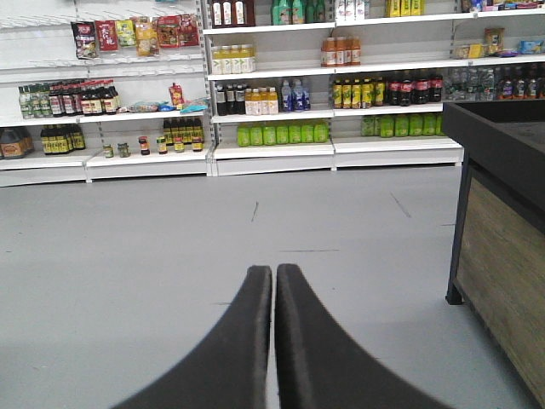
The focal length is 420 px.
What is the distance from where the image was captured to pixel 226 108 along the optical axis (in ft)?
10.162

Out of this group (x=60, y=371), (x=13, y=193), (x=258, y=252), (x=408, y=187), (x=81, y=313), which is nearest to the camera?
(x=60, y=371)

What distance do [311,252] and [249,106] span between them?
1396 millimetres

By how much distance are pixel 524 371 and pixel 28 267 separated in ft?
6.646

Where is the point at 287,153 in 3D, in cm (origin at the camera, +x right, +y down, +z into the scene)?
(12.7, -27.4, 304.8)

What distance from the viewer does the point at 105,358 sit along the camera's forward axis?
141.8cm

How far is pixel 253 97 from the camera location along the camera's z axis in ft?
9.780

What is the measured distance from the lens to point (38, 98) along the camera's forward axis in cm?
311.2

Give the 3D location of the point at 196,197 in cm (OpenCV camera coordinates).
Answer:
(-47.8, 3.7, 274.3)

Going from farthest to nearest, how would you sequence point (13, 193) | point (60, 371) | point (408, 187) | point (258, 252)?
point (13, 193)
point (408, 187)
point (258, 252)
point (60, 371)

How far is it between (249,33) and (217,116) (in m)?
0.638

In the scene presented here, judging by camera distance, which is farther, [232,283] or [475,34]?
[475,34]

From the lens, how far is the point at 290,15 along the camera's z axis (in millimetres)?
2797

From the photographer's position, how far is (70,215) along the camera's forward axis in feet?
8.463

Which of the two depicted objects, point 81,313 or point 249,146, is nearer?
point 81,313

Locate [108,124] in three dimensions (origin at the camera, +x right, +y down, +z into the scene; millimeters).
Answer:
(-1273, -528, 3354)

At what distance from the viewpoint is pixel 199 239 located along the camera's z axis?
7.128ft

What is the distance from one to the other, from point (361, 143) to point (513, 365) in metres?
2.166

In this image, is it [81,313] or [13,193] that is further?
[13,193]

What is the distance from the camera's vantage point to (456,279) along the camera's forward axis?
1.520 m

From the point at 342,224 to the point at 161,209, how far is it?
1104 mm

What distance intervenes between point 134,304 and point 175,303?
163mm

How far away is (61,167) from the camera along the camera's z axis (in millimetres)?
3097
